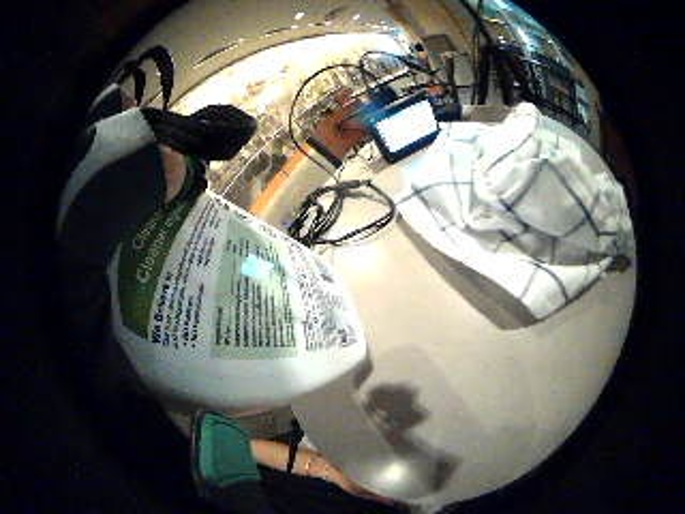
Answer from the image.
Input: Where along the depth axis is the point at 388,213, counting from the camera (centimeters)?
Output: 22.5 cm
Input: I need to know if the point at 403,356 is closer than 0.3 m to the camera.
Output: yes
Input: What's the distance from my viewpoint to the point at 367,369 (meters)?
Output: 0.141 m
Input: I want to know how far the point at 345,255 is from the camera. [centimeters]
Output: 24.3 cm
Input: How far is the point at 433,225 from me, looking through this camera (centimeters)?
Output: 16.3 cm
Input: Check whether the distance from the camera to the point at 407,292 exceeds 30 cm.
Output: no
